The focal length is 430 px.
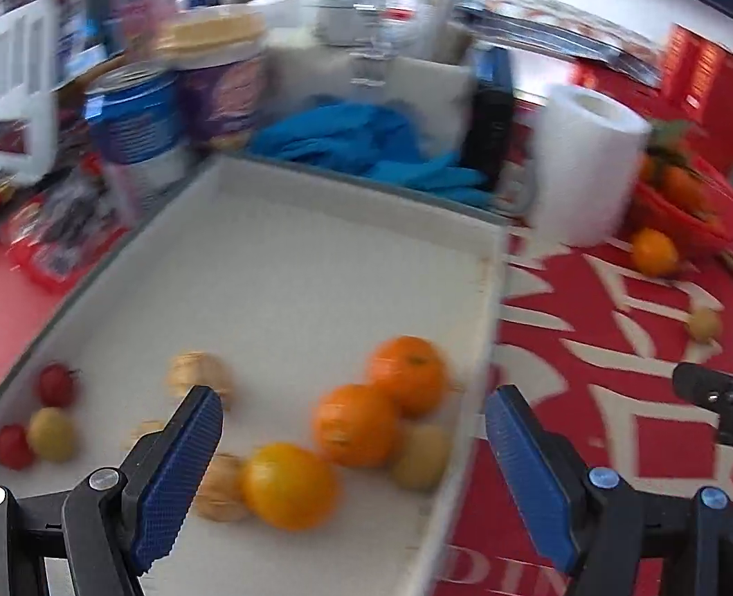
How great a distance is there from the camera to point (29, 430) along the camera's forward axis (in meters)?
0.14

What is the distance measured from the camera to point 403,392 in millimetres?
174

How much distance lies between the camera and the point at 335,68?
0.27 meters

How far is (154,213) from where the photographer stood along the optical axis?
0.23 meters

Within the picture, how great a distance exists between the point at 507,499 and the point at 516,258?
16.1 centimetres

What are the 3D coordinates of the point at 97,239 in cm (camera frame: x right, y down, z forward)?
(-19.0, -4.0, 25.6)

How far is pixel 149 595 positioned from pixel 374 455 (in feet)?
0.37

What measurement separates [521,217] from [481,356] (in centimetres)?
16.1

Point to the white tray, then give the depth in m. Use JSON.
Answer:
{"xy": [293, 252], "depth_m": 0.260}

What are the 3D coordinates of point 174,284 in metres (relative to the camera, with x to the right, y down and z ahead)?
(-0.114, -0.007, 0.236)

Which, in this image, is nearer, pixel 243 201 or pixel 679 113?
pixel 243 201

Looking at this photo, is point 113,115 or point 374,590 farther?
point 113,115

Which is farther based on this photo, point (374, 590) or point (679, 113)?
point (679, 113)

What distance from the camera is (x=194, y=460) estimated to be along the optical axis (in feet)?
0.29

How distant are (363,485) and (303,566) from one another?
1.73 inches

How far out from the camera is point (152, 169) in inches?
9.12

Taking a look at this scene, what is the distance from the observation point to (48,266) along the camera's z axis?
0.23 metres

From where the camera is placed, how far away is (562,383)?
0.688ft
